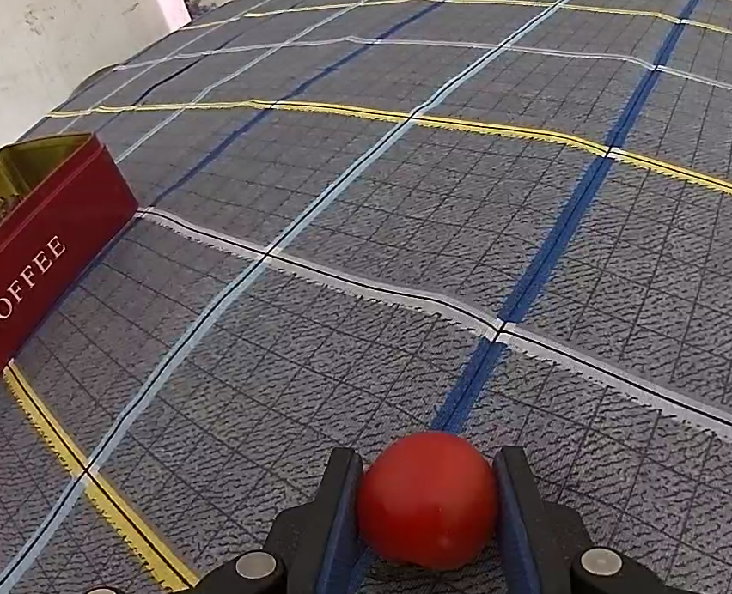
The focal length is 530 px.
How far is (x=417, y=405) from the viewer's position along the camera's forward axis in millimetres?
144

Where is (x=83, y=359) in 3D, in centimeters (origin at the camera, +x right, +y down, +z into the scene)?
(-11.9, 2.4, 19.9)

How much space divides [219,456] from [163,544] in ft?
0.105

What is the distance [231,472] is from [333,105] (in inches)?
8.84

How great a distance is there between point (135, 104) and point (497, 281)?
16.17 inches

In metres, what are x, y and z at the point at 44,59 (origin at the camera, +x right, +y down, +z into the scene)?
(-1.070, -0.782, 1.373)

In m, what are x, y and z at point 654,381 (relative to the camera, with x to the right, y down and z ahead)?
(0.078, 0.023, 0.128)

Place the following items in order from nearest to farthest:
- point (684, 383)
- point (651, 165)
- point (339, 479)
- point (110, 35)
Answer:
1. point (339, 479)
2. point (684, 383)
3. point (651, 165)
4. point (110, 35)

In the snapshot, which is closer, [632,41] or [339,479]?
[339,479]

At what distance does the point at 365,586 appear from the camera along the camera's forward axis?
112 millimetres

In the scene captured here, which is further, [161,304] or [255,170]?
[255,170]

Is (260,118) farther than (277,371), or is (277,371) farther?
(260,118)

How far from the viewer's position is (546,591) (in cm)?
6.8

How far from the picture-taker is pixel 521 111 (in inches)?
9.61

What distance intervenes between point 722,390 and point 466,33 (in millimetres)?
311

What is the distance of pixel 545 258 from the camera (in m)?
0.170

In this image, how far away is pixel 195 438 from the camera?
6.15 inches

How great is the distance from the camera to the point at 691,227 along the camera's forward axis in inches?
6.45

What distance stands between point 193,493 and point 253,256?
0.335 ft

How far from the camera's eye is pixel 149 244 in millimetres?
244

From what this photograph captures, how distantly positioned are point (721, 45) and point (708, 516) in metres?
0.323

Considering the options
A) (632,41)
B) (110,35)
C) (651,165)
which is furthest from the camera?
(110,35)

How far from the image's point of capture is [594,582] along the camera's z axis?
0.066 meters
